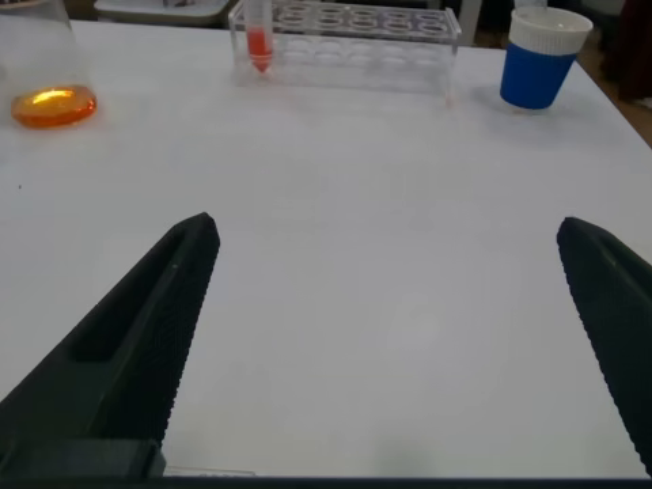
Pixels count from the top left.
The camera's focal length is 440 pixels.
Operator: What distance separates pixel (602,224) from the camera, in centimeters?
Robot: Roughly 34.0cm.
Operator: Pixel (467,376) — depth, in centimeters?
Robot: Roughly 24.6cm.
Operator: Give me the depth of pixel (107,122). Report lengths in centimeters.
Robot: Roughly 44.5cm.
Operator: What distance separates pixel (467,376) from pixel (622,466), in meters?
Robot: Roughly 0.086m.
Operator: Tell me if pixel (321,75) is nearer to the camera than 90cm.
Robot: Yes.
